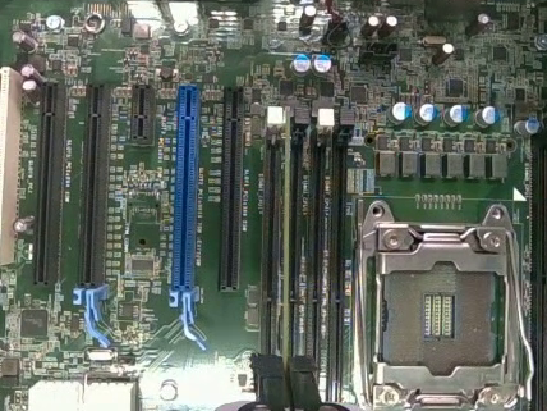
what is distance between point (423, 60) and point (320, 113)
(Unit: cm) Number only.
6.3
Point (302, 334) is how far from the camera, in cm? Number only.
23.2
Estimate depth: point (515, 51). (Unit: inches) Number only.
9.4
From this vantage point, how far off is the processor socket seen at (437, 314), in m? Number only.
0.234
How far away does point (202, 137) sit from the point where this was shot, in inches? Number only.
9.1
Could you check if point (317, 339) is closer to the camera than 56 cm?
yes
